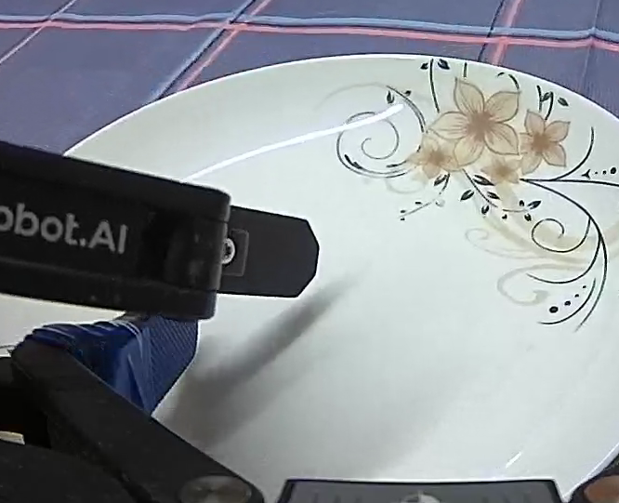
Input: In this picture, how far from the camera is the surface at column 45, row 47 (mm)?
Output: 402 mm
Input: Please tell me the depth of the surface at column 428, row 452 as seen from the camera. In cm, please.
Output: 13.4 cm
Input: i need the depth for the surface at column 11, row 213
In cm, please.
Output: 8.5 cm
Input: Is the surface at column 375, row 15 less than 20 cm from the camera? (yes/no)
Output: No
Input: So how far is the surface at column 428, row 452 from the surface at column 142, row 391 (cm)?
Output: 5.7 cm
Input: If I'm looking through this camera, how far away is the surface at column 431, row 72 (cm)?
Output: 18.9 cm
